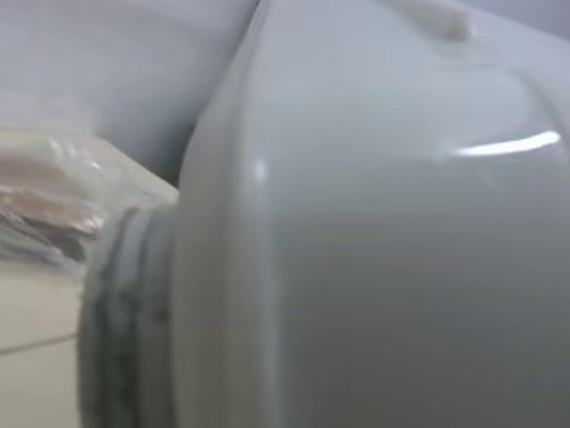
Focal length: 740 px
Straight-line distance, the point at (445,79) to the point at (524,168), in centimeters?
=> around 1.5 cm
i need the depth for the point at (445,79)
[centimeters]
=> around 6.9 cm
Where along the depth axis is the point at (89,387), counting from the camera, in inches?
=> around 2.2 in
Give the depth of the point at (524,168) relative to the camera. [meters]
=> around 0.057 m
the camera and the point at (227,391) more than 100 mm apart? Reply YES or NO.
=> NO
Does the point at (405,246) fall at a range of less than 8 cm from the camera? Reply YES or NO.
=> YES
